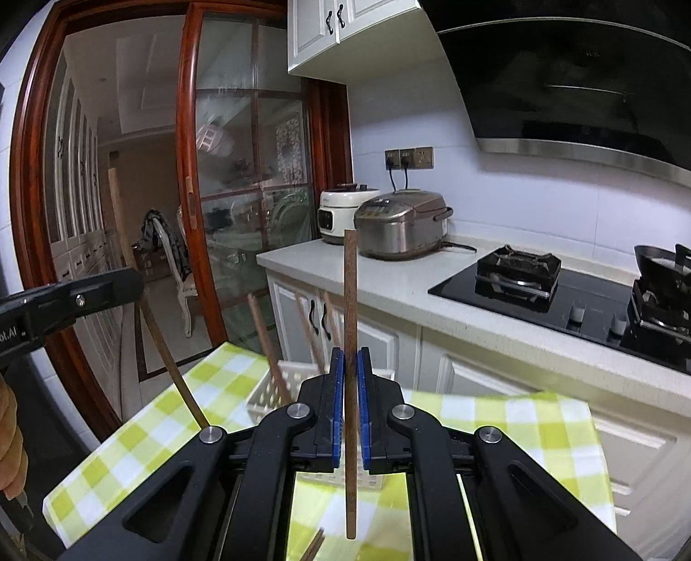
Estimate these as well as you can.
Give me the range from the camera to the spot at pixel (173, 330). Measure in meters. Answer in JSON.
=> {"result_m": 2.260}
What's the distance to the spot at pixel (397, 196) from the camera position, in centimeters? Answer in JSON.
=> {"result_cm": 89.3}
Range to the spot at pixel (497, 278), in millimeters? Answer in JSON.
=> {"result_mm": 632}
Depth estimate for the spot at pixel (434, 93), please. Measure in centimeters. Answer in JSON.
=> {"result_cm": 92.3}
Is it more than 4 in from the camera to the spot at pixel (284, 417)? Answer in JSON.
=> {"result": false}
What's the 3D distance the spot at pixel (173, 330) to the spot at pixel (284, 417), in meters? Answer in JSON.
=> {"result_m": 2.753}
